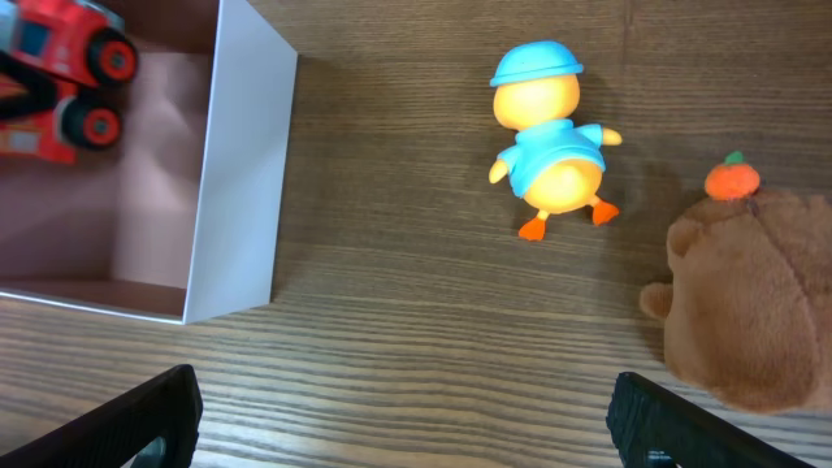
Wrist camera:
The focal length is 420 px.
Q1. In the gripper's frame, what's the up/down move from the current aim to the red plastic toy (cm)? A rough figure will do. Use signs: + is down.
A1. -7

Q2. How far does the brown plush sit to either side of the jaws (cm)? A rough figure will do. Positive means right.
A2. +16

Q3. How far to go forward till I'm level with the brown plush (cm)? A rough figure will do.
A3. 9

